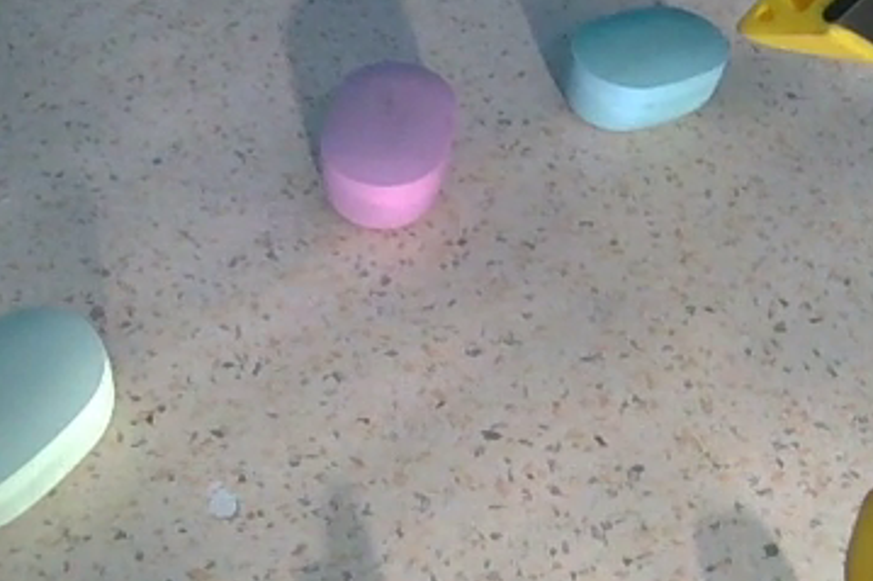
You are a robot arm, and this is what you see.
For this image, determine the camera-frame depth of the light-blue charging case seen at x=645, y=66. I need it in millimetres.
about 323 millimeters

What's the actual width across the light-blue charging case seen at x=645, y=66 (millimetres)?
about 53 millimeters

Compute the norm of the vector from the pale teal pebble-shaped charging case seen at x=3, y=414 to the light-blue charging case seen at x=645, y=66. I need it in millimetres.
about 228 millimeters

